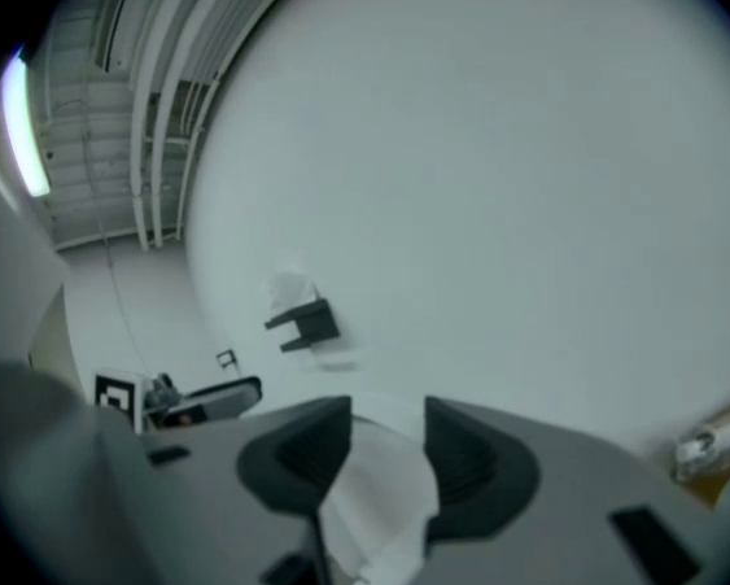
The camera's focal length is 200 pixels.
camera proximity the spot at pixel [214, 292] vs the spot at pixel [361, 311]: the spot at pixel [361, 311]
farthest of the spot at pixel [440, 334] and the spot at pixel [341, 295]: the spot at pixel [341, 295]
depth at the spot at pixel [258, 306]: 28 in
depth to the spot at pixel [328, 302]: 18 in
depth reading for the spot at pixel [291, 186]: 18 in
